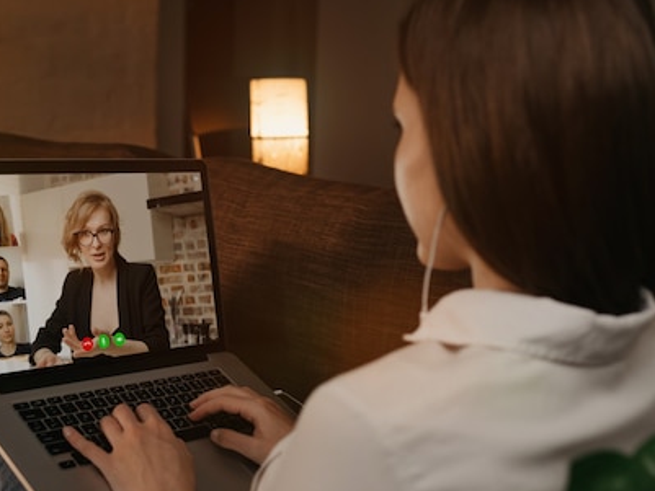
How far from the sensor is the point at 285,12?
398cm

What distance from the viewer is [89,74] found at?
2983 mm

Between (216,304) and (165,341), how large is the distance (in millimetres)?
90

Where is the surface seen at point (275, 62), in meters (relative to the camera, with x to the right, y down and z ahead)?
(-0.19, -0.67, 3.92)

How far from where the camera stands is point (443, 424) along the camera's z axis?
65 cm

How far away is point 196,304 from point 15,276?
24 centimetres

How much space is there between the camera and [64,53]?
293 centimetres

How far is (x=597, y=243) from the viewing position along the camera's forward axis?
722 mm

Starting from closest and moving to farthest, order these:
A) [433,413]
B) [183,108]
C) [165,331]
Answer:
[433,413], [165,331], [183,108]

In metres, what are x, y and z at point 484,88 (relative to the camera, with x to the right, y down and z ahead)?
(0.10, -0.10, 0.69)

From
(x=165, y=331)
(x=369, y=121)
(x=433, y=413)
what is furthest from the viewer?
(x=369, y=121)

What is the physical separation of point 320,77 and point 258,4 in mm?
669

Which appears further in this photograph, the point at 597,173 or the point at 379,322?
the point at 379,322

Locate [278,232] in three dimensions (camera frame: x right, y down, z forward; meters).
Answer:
(-0.07, -0.02, 1.49)

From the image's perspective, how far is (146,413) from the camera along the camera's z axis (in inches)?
43.4

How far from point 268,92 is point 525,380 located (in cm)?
277

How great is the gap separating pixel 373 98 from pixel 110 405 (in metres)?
3.17

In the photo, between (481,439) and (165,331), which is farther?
(165,331)

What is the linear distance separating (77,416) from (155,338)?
0.61ft

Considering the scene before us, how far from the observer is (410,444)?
646mm

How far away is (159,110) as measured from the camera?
3.43 m

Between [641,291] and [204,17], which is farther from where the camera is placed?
[204,17]

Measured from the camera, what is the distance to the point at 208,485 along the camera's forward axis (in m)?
1.08
